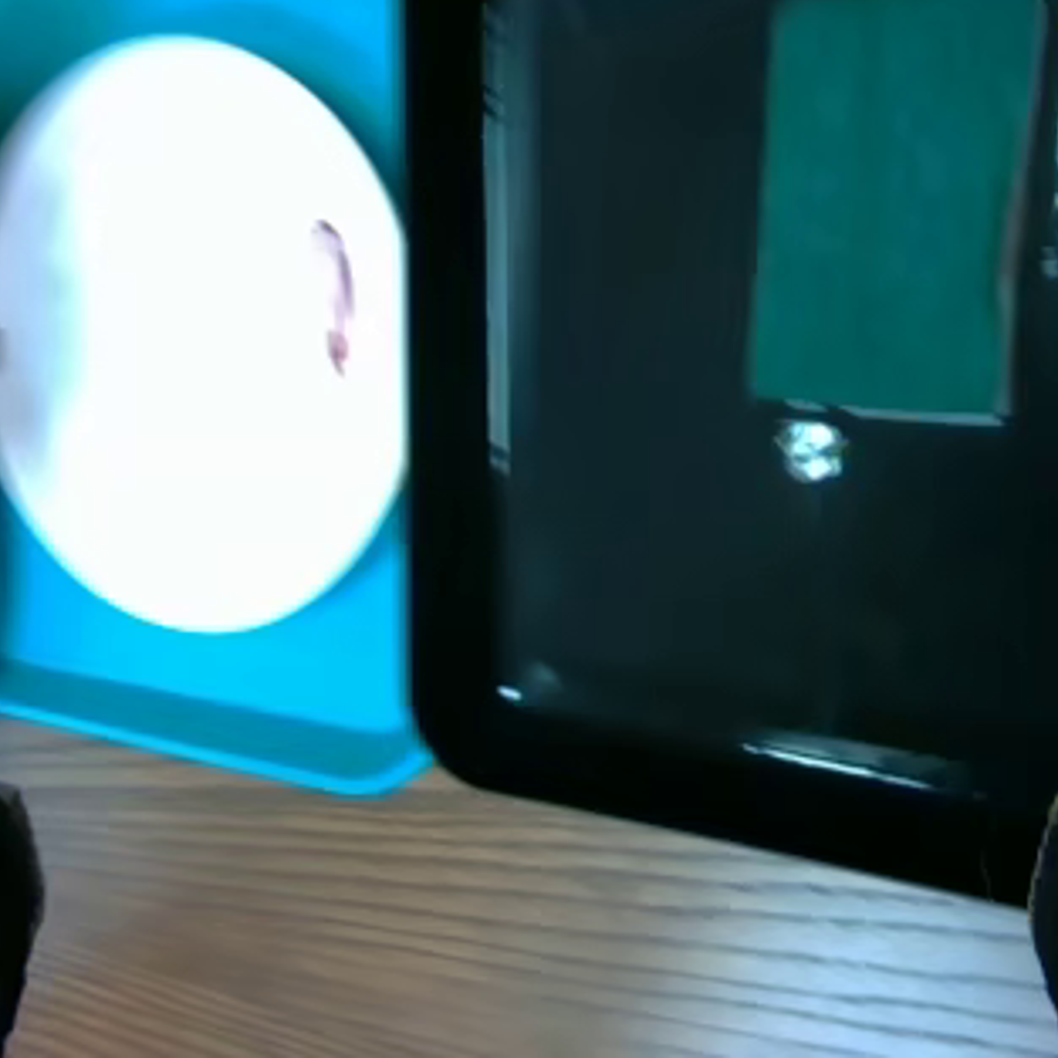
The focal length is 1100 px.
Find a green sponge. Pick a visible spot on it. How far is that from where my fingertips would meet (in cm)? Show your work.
Where the fingertips would meet: pixel (528, 847), depth ≈ 9.5 cm
Green sponge: pixel (904, 76), depth ≈ 23.4 cm
Forward = object depth − fingertip depth = 23.4 − 9.5 = 13.9 cm
Right of the fingertips ≈ 8.0 cm
Down from the fingertips ≈ -11.4 cm
Distance = √(forward² + right² + down²) = √(13.9² + 8.0² + (-11.4)²) = 19.7 cm
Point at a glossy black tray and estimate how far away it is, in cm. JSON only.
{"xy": [785, 650], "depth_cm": 28.8}
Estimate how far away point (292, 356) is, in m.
0.349
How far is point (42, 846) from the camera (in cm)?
43.5
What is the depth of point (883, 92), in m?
0.237
